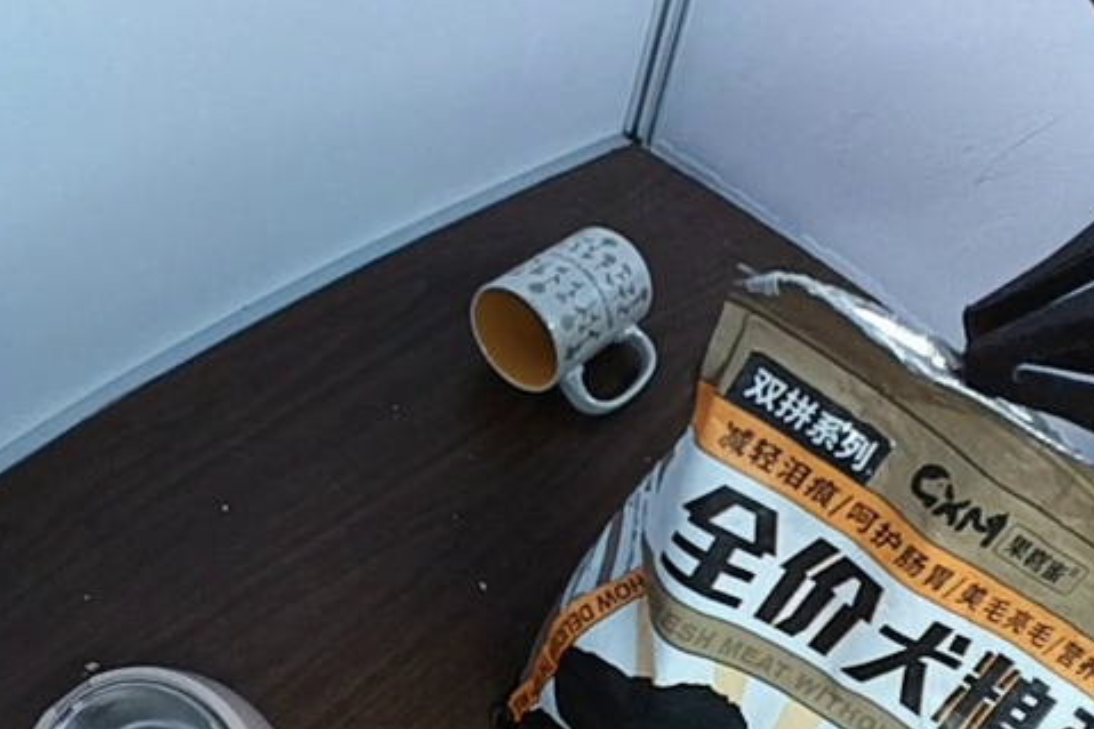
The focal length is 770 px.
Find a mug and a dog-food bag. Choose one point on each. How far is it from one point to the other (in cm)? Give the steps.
Mug: at (576, 300), depth ≈ 53.5 cm
Dog-food bag: at (871, 574), depth ≈ 25.9 cm
Gap in the image plane ≈ 17.1 cm
Depth gap = 53.5 - 25.9 = 27.6 cm
Distance = √(gap in the image plane² + depth gap²) = √(17.1² + 27.6²) = 32.5 cm
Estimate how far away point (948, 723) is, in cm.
26.0
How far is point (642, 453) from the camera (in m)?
0.56
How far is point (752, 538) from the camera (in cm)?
26.7
